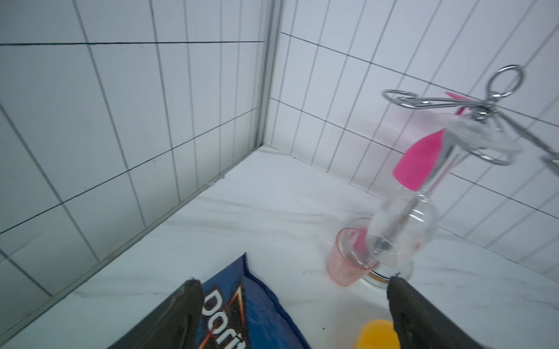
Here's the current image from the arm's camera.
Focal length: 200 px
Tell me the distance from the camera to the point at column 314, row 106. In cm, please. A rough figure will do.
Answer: about 58 cm
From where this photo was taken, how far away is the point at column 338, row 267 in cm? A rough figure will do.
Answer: about 35 cm
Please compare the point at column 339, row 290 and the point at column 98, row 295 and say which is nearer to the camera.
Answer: the point at column 98, row 295
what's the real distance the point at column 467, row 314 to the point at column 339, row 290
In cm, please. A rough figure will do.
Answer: about 26 cm
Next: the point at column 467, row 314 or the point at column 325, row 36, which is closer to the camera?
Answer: the point at column 467, row 314
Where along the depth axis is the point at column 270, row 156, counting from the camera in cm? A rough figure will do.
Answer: about 59 cm
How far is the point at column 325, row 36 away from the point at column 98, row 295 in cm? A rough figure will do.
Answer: about 64 cm
